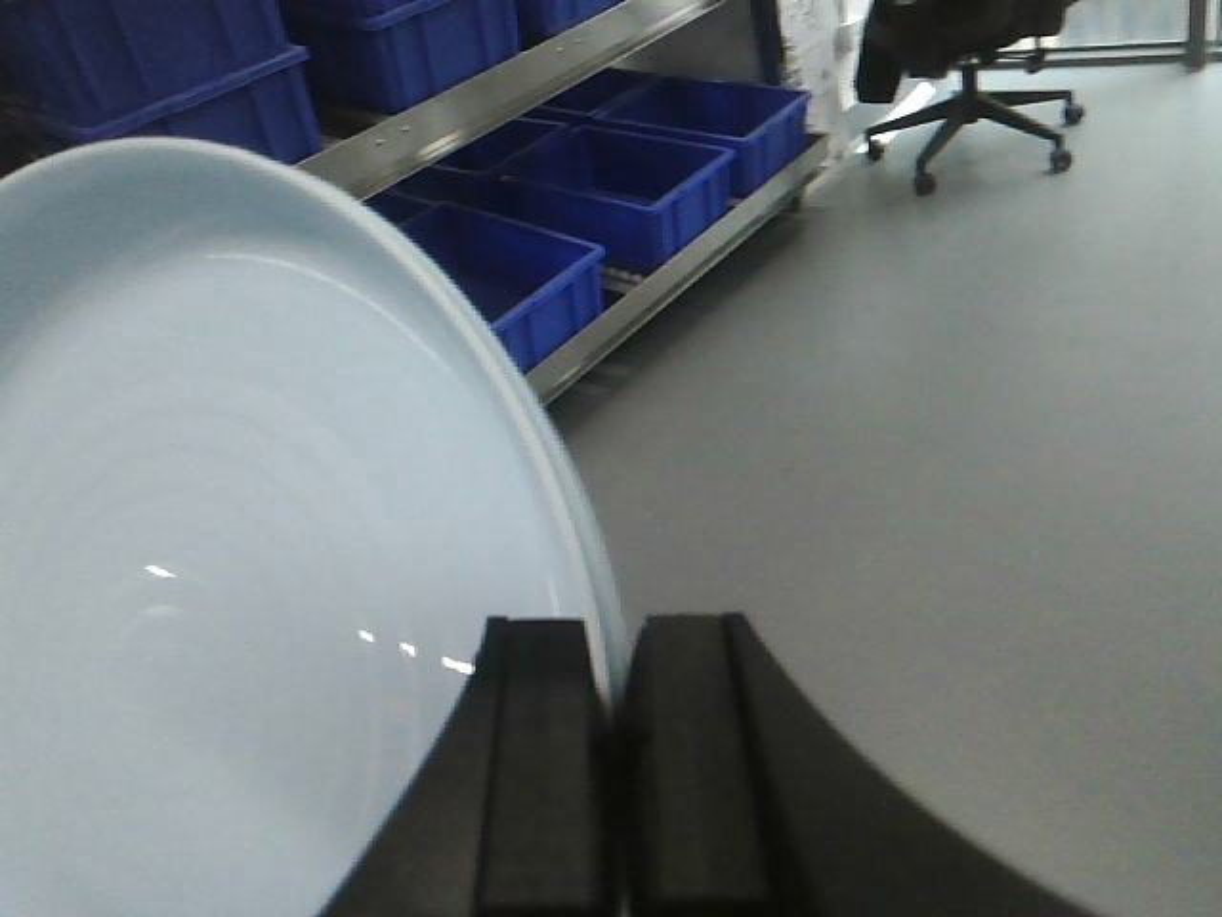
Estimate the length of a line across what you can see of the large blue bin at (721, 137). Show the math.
Real size ≈ 50.1 cm
Opposite edges: (622, 129), (802, 145)
Size in the image = √((802 - 622)² + (145 - 129)²) = 181 px
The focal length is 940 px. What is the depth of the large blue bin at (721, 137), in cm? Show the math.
Depth = focal length × real size / size in the image = 940 × 50.1 / 181 = 260.2 cm
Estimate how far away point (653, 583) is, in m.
1.631
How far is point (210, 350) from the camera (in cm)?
16.8
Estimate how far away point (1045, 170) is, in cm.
263.0
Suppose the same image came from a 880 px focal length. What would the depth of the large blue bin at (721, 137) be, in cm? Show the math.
Depth = focal length × real size / size in the image = 880 × 50.1 / 181 = 243.6 cm
